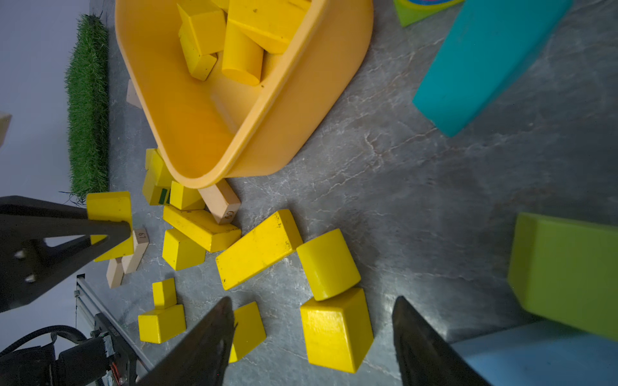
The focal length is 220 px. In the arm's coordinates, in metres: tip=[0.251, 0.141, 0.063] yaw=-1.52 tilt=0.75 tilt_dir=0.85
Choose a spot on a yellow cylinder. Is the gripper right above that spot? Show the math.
Yellow cylinder: pixel (327, 264)
Where the gripper would land: (338, 289)
Error right in the image ≈ -0.007 m
Error up in the image ≈ 0.011 m
Image right, in the arm's axes = (cos(yaw), sin(yaw)) = (cos(-1.52), sin(-1.52)) = (0.051, -0.999)
Image up, in the arm's axes = (-sin(yaw), cos(yaw)) = (0.999, 0.051)
Move = error right × image right + error up × image up = -0.007 × (0.051, -0.999) + 0.011 × (0.999, 0.051) = (0.011, 0.008) m
New position = tip + move = (0.251, 0.141) + (0.011, 0.008) = (0.262, 0.149) m
Length of the move = √(0.011² + 0.008²) = 0.014 m
Lined up (within 0.02 m)? 0.014 < 0.02, so yes
